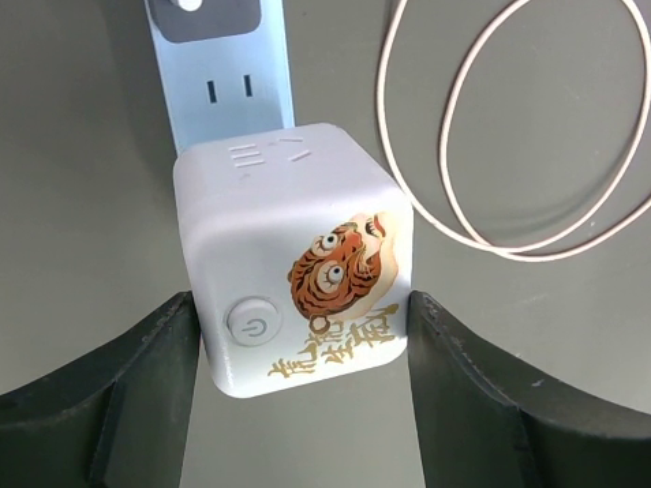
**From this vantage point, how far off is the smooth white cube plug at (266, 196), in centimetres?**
Approx. 12.6 centimetres

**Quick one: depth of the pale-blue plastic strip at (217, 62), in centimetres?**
Approx. 17.6 centimetres

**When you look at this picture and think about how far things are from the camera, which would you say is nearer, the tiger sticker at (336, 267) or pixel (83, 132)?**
The tiger sticker at (336, 267)

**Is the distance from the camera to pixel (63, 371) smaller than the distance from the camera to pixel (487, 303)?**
Yep

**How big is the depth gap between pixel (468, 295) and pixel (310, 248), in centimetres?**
Approx. 17.9 centimetres

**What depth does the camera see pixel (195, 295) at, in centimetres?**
Approx. 12.7 centimetres

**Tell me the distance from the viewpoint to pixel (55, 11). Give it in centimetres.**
Approx. 17.5 centimetres

